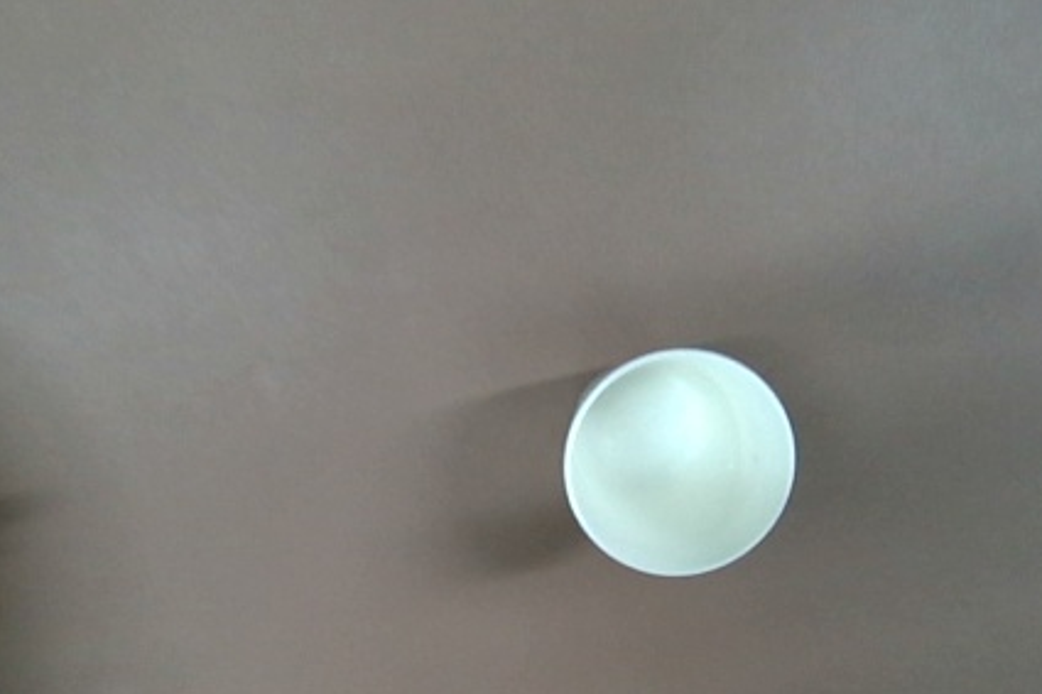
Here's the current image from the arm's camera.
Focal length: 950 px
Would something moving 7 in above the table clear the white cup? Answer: Yes.
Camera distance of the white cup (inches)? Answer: About 15.5 in.
